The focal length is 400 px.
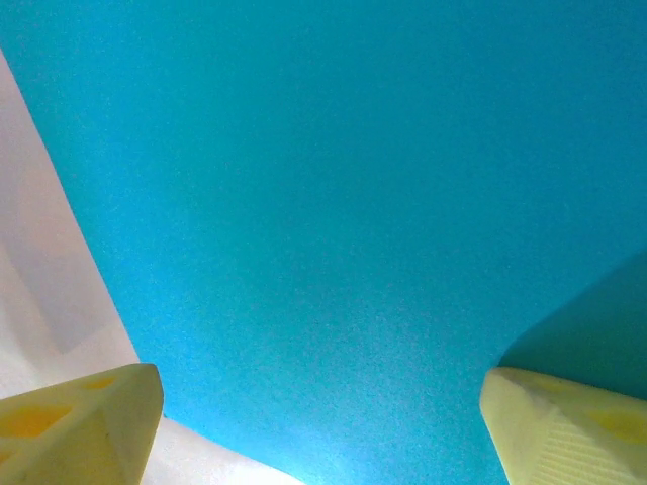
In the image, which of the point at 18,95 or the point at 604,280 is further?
the point at 18,95

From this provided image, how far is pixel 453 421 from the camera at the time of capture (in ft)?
0.328

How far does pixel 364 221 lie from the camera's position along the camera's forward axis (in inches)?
3.51

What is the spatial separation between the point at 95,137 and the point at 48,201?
6.1 cm

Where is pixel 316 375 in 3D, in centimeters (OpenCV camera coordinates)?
(-0.1, 4.1, 12.1)

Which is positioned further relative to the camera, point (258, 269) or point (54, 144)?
point (54, 144)

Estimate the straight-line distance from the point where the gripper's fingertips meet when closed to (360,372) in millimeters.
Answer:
19

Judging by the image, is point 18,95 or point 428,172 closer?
point 428,172

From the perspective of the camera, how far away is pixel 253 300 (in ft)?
0.402

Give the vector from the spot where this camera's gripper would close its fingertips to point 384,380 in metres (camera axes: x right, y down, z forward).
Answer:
(0.016, 0.003, 0.013)

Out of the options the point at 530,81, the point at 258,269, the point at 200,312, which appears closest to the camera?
the point at 530,81

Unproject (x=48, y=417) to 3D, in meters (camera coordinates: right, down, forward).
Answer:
(-0.050, 0.032, 0.071)

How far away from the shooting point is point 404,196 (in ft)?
0.268

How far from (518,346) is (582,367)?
12mm

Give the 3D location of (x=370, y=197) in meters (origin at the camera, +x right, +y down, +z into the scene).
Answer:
(0.011, -0.010, 0.086)

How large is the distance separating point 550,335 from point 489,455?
0.041 metres

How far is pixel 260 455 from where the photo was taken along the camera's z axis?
16.5cm

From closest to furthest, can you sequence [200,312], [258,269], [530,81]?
1. [530,81]
2. [258,269]
3. [200,312]

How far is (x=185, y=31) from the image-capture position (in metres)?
0.093

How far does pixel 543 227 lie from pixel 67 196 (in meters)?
0.167

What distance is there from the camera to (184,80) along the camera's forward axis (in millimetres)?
99

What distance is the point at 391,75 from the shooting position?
7.3 centimetres

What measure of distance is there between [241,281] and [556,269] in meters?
0.084

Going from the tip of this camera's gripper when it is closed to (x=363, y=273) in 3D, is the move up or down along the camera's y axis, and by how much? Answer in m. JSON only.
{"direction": "up", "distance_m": 0.026}

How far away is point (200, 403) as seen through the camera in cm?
17.3

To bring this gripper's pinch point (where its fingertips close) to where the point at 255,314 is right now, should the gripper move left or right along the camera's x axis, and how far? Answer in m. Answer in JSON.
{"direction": "left", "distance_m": 0.022}
